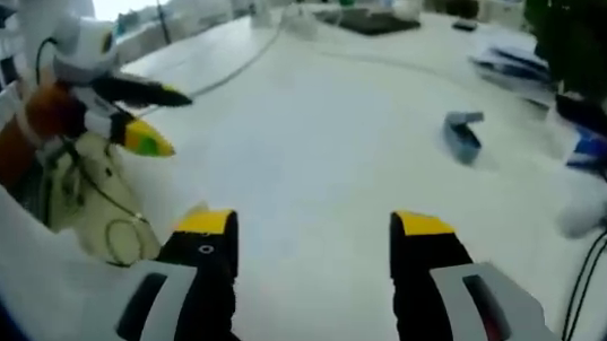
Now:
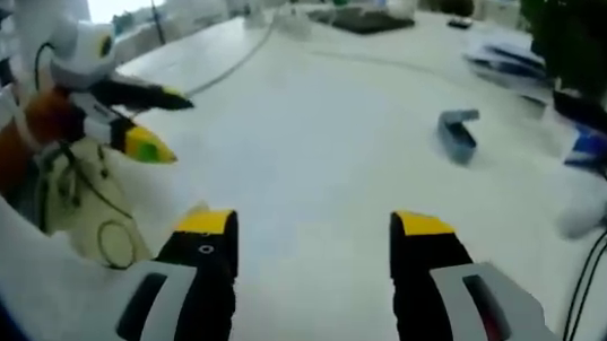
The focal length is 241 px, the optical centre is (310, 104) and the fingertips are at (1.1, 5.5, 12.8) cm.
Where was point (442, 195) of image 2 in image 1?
[446, 194]
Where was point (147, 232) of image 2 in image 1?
[156, 228]
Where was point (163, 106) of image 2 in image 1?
[165, 104]
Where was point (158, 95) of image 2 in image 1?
[158, 92]
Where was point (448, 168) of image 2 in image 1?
[452, 168]
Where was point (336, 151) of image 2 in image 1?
[344, 151]
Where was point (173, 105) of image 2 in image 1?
[174, 102]
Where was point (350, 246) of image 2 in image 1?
[352, 246]
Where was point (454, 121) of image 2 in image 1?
[459, 122]
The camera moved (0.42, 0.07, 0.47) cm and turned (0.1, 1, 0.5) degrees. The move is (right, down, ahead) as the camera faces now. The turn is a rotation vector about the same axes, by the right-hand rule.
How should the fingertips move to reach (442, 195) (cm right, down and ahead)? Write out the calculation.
In image 1: (446, 194)
Lens distortion: too large to triangulate
Depth by eye ≈ 19.1 cm
Right of the camera ≈ 12.5 cm
Down from the camera ≈ 8.6 cm
Offset = (right, down, depth) - fingertips = (12.5, 8.6, 19.1) - (1.1, 5.5, 12.8) = (11.4, 3.1, 6.3) cm
Is that point where the fingertips would close? no
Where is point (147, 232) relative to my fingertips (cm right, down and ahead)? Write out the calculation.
In image 1: (156, 228)
Lens distortion: too large to triangulate
Depth by eye ≈ 17.4 cm
Right of the camera ≈ -16.4 cm
Down from the camera ≈ 12.8 cm
Offset = (right, down, depth) - fingertips = (-16.4, 12.8, 17.4) - (1.1, 5.5, 12.8) = (-17.5, 7.3, 4.6) cm
Is that point where the fingertips would close? no
